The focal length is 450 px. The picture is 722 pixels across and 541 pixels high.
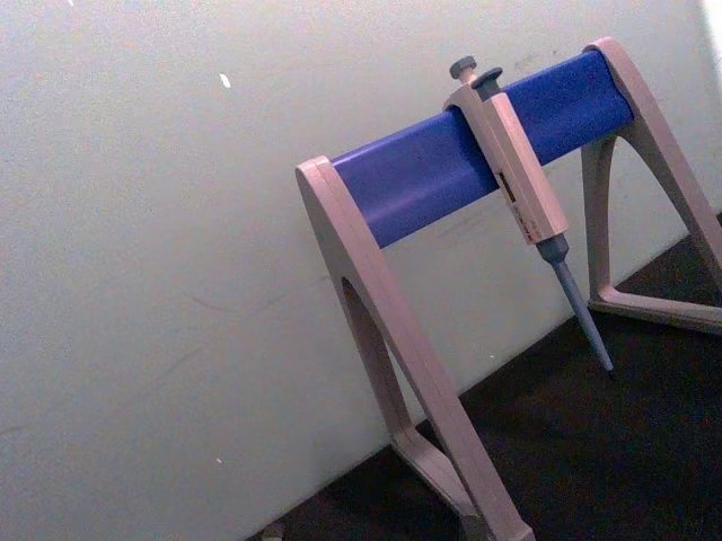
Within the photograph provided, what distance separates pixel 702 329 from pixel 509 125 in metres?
0.227

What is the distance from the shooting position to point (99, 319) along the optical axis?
1.086 ft

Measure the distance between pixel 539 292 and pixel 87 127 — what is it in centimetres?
41.8

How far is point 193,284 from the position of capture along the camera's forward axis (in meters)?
0.349

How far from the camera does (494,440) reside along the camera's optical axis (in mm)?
311

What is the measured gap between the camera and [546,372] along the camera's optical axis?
13.91 inches

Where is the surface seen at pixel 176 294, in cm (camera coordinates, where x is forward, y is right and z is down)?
(34.6, -14.5, 2.4)

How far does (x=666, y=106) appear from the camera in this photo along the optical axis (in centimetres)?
46.6

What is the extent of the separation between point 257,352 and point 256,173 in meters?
0.148

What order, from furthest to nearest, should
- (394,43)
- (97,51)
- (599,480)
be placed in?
(394,43)
(97,51)
(599,480)

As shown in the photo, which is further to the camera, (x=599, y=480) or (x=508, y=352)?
(x=508, y=352)

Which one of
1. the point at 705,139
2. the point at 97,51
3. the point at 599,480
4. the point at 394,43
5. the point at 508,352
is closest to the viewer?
the point at 599,480

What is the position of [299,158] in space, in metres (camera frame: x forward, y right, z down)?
(0.358, -0.051, -0.085)

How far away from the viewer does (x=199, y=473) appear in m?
0.376

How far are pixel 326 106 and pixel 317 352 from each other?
208 millimetres

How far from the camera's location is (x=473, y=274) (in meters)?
0.426

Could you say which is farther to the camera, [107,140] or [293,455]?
[293,455]

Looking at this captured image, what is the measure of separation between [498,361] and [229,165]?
31.2 cm

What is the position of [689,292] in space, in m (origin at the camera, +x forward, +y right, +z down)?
(0.358, 0.266, 0.023)

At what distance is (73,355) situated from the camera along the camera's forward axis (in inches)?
12.96

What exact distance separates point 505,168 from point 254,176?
21.0cm

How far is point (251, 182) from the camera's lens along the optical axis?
0.350 metres
